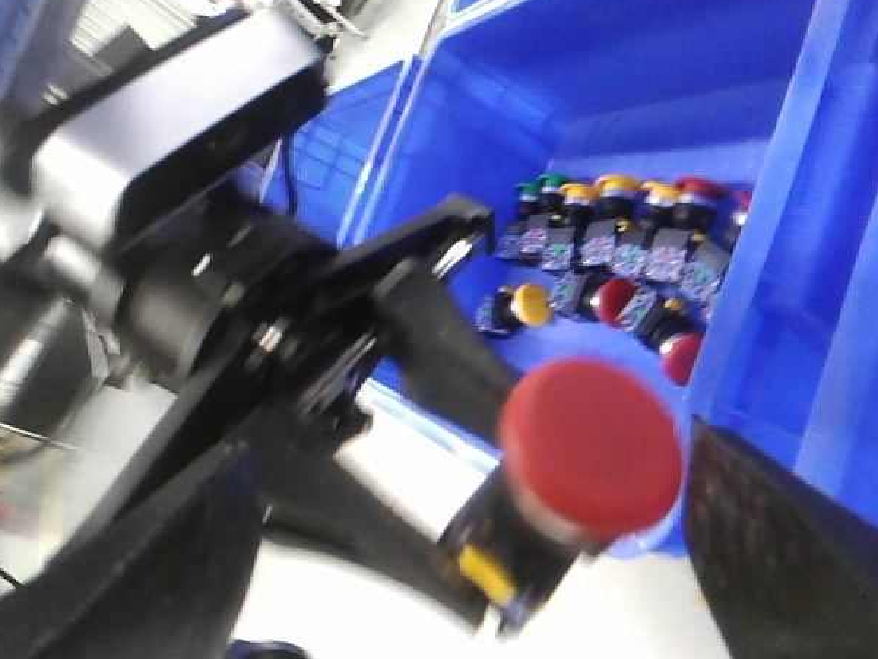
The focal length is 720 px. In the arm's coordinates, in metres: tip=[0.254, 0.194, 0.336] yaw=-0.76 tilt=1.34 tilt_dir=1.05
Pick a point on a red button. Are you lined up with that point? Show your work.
Red button: pixel (588, 440)
Spot straight below the gripper: (590, 555)
Offset right in the picture ≈ 0.007 m
Offset up in the picture ≈ 0.019 m
Picture right, in the arm's axes = (cos(yaw), sin(yaw)) = (cos(-0.76), sin(-0.76)) = (0.725, -0.689)
Picture up, in the arm's axes = (-sin(yaw), cos(yaw)) = (0.689, 0.725)
Move = offset right × picture right + offset up × picture up = 0.007 × (0.725, -0.689) + 0.019 × (0.689, 0.725) = (0.018, 0.009) m
Goal = tip + move = (0.254, 0.194) + (0.018, 0.009) = (0.272, 0.203) m
Length of the move = √(0.018² + 0.009²) = 0.02012 m
Lined up (within 0.02 m)? 0.02012 ≥ 0.02, so no
